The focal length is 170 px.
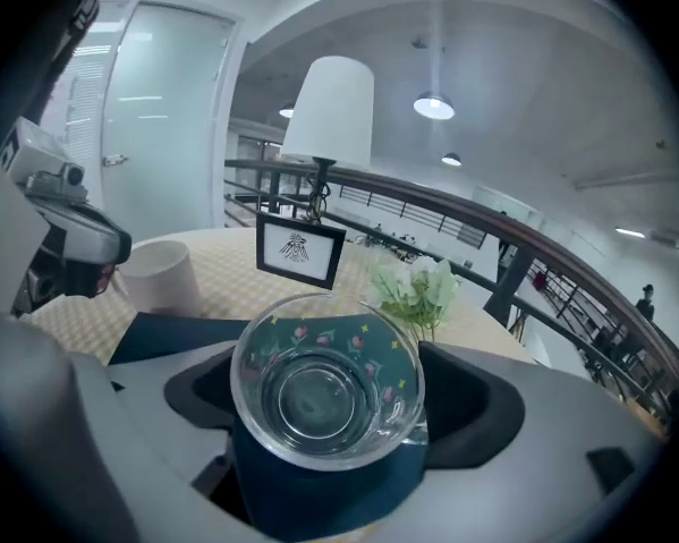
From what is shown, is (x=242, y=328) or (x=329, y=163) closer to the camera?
(x=242, y=328)

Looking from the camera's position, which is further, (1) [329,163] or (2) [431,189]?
(2) [431,189]

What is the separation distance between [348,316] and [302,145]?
0.24m

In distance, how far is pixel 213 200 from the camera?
126.5 centimetres

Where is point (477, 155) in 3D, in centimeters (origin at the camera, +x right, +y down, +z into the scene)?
(327.0, -263.9, 288.8)

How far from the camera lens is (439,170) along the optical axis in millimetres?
3863

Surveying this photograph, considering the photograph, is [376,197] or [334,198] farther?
[334,198]

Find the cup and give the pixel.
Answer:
(328, 374)

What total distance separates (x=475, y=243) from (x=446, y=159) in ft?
7.72

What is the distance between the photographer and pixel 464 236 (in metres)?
4.16

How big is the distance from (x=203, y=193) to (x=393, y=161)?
4.99 metres

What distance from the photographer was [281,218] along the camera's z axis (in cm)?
25.5

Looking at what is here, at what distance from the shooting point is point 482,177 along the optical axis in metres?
3.26

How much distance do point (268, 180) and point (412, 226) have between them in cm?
443.3

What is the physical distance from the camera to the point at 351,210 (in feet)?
19.07

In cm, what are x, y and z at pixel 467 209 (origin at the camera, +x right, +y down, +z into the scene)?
(41.3, -19.5, 46.0)

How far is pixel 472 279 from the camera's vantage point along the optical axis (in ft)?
1.72

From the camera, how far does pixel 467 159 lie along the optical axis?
3133 mm
